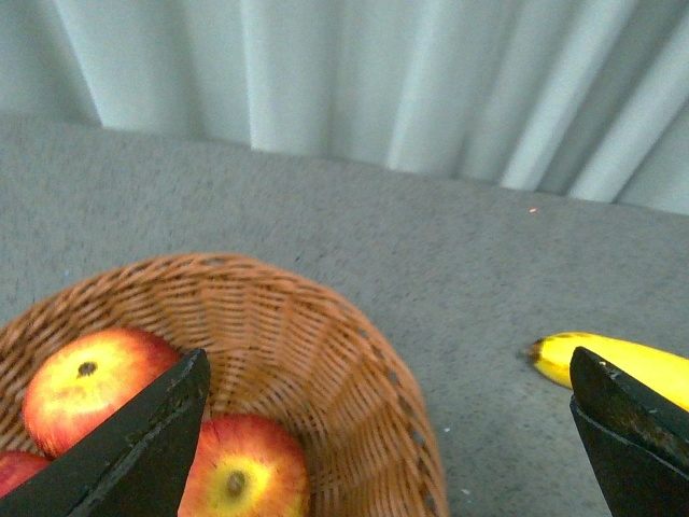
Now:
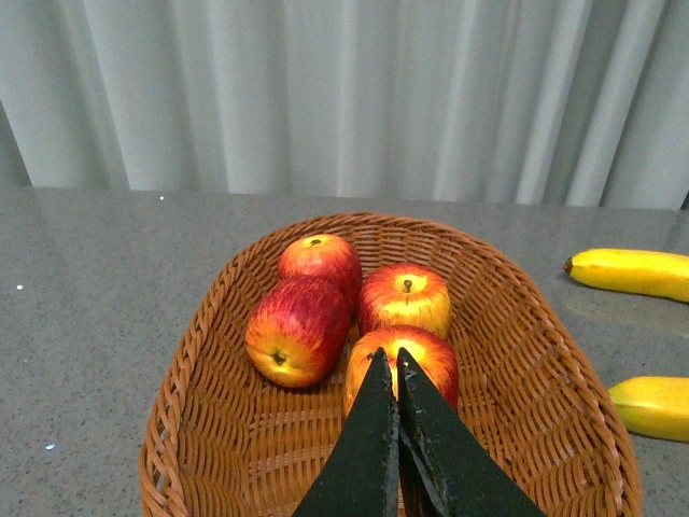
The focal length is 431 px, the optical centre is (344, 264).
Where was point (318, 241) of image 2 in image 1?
[91, 367]
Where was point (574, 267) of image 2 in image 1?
[542, 360]
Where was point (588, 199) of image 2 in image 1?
[601, 191]
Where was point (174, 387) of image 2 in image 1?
out of view
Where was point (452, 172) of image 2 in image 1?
[416, 137]
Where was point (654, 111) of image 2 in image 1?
out of view
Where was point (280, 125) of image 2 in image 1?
[163, 35]
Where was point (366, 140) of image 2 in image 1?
[290, 76]
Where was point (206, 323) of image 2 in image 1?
out of view
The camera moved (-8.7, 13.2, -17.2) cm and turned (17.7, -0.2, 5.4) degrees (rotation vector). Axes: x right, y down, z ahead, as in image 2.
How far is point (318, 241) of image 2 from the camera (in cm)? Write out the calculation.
Same point in image 1: (91, 367)
Lens distortion: small
With the camera's turn undone = (91, 367) rotated by (-17.7, 0.2, -5.4) degrees = (75, 552)
Disparity in y = 552 - 241 = 311 px
Pixels from centre = 552 - 264 = 288 px
Depth = (focal length * move down - pixels from centre * move ahead) / disparity = (431 * 13.2 - 288 * (-17.2)) / 311 = (5689.2 - (-4953.6)) / 311 = 10642.8 / 311 = 34.2 cm
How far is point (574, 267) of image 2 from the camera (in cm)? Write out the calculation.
Same point in image 1: (542, 360)
Lens distortion: small
With the camera's turn undone = (542, 360) rotated by (-17.7, 0.2, -5.4) degrees = (584, 492)
Disparity in y = 492 - 267 = 225 px
Pixels from centre = 492 - 264 = 228 px
Depth = (focal length * move down - pixels from centre * move ahead) / disparity = (431 * 13.2 - 228 * (-17.2)) / 225 = (5689.2 - (-3921.6)) / 225 = 9610.8 / 225 = 42.7 cm
